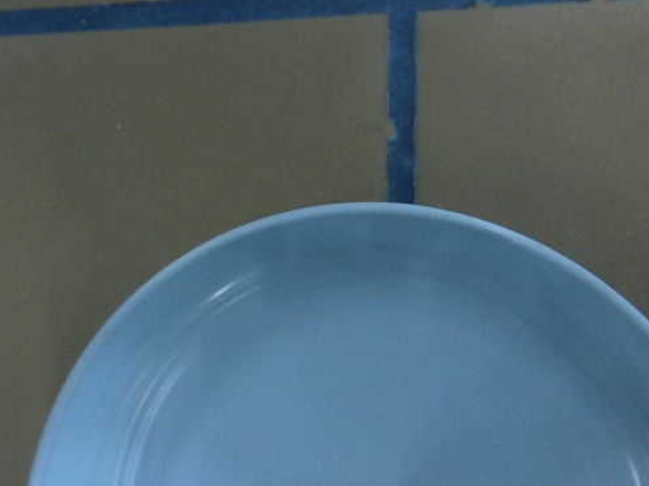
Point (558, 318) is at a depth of 6.7 inches.
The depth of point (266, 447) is 7.5 inches.
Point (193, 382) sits 7.6 inches from the camera.
